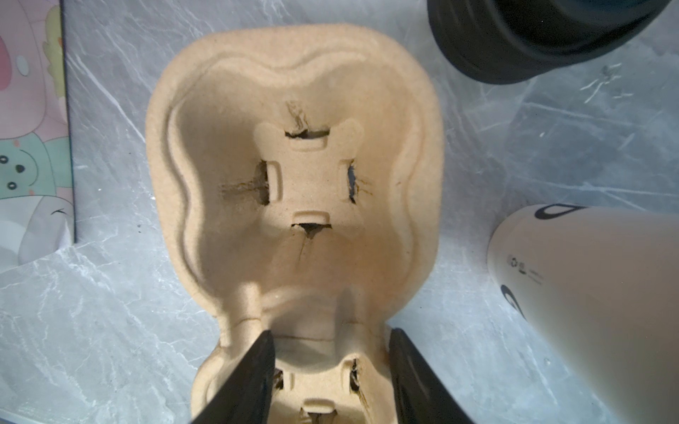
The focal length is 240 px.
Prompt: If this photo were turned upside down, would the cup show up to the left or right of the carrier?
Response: left

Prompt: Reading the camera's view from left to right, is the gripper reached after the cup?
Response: no

